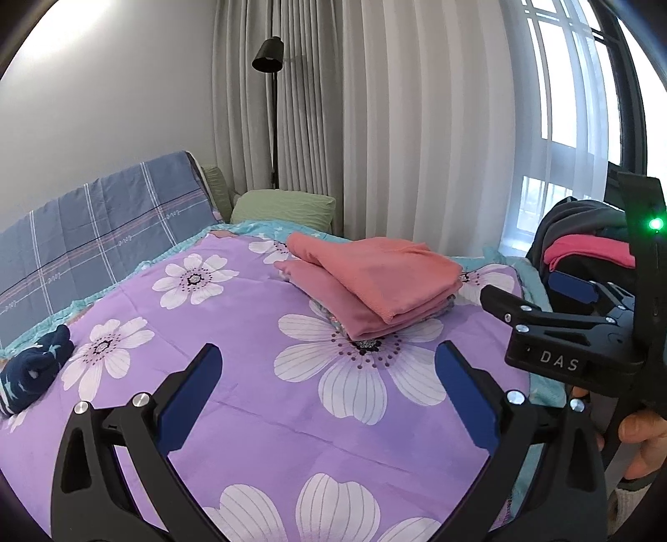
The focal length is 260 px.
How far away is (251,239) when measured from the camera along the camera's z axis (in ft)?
2.687

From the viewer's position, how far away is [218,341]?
0.371 meters

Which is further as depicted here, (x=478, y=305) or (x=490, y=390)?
(x=478, y=305)

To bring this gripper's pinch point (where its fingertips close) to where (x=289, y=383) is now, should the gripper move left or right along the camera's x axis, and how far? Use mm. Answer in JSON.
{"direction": "left", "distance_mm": 50}

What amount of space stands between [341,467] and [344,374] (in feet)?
0.402

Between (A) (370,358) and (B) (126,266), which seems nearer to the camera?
(A) (370,358)

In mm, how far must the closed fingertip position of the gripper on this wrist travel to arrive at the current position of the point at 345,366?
208

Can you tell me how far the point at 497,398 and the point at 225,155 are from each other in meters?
1.670

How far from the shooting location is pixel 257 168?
4.181 feet

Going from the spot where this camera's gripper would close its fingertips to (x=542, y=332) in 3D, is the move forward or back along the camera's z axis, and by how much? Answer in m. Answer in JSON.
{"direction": "back", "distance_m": 0.040}

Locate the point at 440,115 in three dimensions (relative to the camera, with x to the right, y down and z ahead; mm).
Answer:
(405, -582, 763)

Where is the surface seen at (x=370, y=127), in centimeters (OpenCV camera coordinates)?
(16.5, -59.4, 92.9)

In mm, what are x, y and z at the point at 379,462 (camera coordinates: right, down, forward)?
(51, 196, 209)

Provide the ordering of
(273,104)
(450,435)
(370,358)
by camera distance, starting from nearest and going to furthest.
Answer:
1. (450,435)
2. (370,358)
3. (273,104)

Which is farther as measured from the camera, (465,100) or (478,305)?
(465,100)

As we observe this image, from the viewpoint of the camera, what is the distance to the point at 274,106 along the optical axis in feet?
3.476

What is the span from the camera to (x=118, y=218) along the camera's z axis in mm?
798

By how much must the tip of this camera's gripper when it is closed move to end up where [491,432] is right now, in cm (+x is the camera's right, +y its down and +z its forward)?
(5.1, 1.6, -7.2)

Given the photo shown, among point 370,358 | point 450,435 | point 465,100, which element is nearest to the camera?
point 450,435

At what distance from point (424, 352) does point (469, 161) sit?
74.9 cm

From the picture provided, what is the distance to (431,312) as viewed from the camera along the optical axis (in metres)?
0.384

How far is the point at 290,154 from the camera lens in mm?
1124

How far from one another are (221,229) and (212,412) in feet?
2.732

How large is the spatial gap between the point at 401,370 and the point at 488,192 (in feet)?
2.508

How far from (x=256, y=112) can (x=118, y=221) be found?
864 mm

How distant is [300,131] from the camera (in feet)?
3.379

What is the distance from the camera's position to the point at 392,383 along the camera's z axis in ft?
0.980
